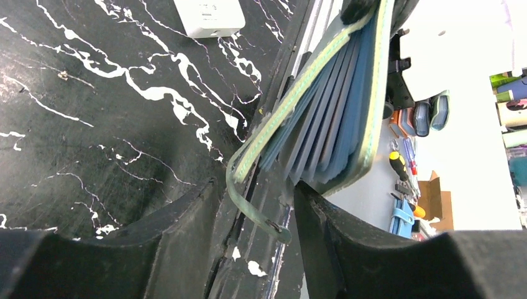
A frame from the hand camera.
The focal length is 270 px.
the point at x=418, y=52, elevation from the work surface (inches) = 6.4
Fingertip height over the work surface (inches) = 4.2
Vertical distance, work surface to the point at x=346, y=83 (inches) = 7.2
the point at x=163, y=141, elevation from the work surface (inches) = 0.0
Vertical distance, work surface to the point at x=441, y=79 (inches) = 6.9
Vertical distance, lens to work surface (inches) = 8.4
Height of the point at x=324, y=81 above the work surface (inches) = 6.9
